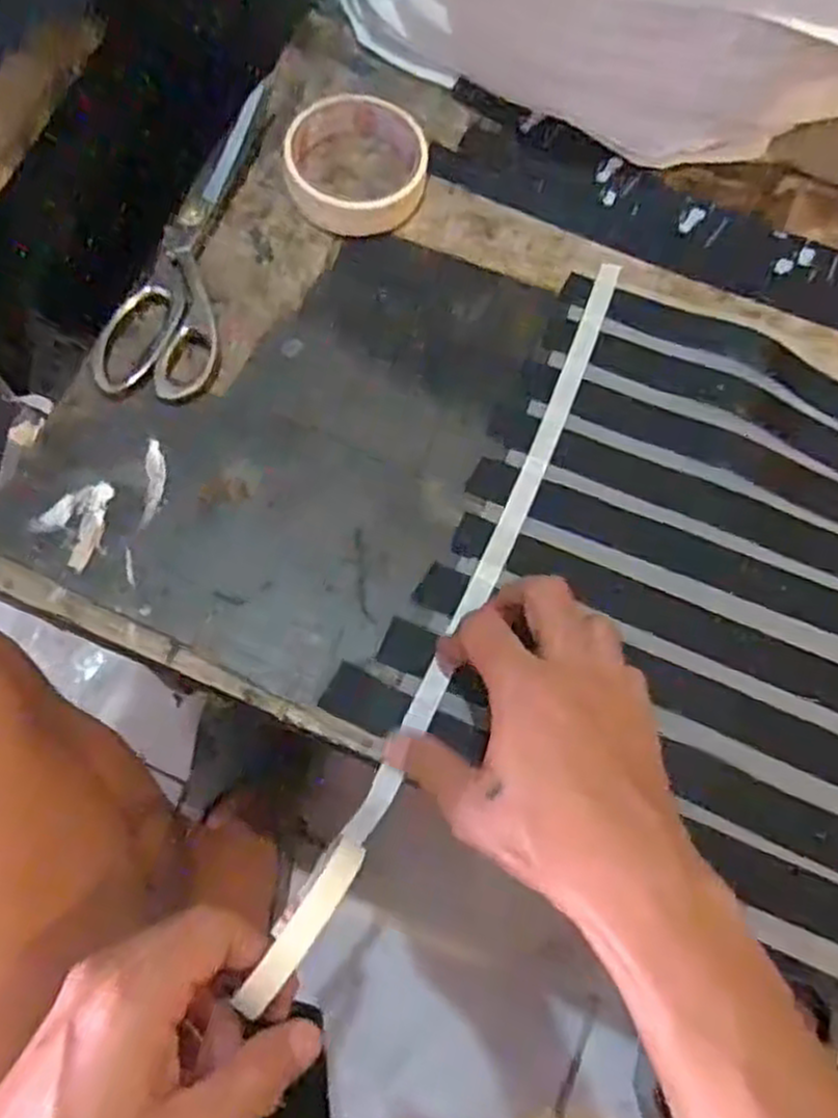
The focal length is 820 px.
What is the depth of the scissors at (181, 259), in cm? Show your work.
Opposite edges: (272, 75), (89, 370)
True size across the view ≈ 21.0 cm
Apparent size = √((272 - 89)² + (370 - 75)²) = 347 px
Depth = focal length · true size / apparent size = 820 · 21.0 / 347 = 49.6 cm
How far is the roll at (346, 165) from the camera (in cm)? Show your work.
Opposite edges: (282, 163), (428, 163)
True size across the view ≈ 9.2 cm
Apparent size = 428 - 282 = 146 px
Depth = focal length · true size / apparent size = 820 · 9.2 / 146 = 51.7 cm
